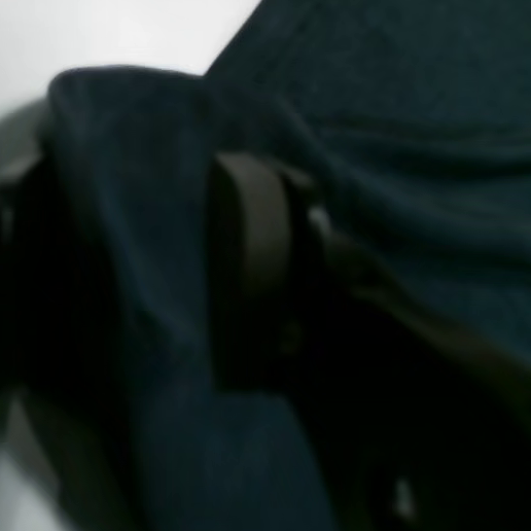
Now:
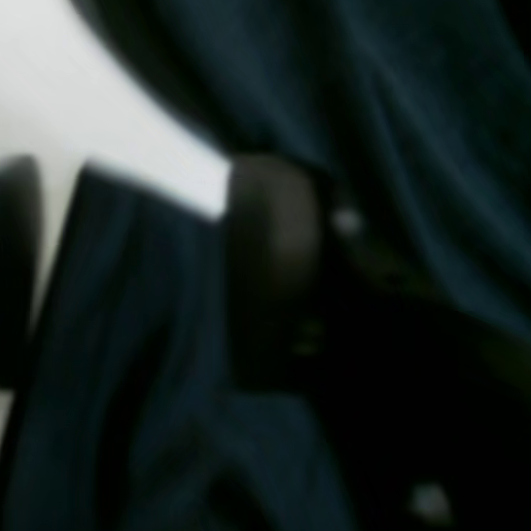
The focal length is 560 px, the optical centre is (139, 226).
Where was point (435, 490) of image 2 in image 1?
on the gripper
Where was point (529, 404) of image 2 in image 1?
on the gripper
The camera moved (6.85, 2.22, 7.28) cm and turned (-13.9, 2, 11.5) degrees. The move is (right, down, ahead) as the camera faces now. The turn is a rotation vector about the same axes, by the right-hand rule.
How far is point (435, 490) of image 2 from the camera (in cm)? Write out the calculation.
Match in image 1: it moves with the camera, so can't triangulate
Depth ≈ 6.7 cm
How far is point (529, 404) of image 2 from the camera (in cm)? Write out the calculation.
Match in image 1: it moves with the camera, so can't triangulate
Depth ≈ 5.8 cm
